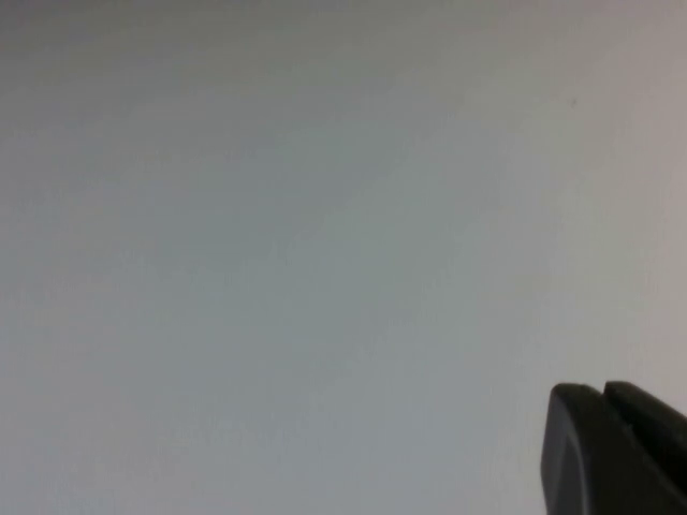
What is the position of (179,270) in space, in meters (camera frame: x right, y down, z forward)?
(-0.172, 0.008, 0.679)

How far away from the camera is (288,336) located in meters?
0.664

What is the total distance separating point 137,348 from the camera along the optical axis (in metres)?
0.661

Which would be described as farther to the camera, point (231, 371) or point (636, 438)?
point (231, 371)

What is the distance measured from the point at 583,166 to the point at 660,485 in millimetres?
678

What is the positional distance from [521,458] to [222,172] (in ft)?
1.387

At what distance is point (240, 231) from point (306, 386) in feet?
0.581

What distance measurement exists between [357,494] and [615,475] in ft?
1.895

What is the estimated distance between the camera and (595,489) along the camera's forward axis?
8.1 centimetres

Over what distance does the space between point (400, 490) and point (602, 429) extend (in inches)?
22.35

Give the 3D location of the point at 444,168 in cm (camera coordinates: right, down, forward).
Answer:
(10.7, -10.2, 70.7)

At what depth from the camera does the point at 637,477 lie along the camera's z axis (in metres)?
0.082

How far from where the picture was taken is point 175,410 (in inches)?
25.43

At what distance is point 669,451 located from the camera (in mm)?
90

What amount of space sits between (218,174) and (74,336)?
22.1cm

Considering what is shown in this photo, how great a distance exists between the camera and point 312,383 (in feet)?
2.142

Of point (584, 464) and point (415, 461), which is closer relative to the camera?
point (584, 464)

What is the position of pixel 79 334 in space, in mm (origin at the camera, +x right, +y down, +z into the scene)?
(-268, 72, 664)

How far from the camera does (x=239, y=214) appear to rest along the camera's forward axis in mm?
694

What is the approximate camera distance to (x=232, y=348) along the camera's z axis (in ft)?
2.168

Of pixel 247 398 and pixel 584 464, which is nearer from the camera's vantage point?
pixel 584 464
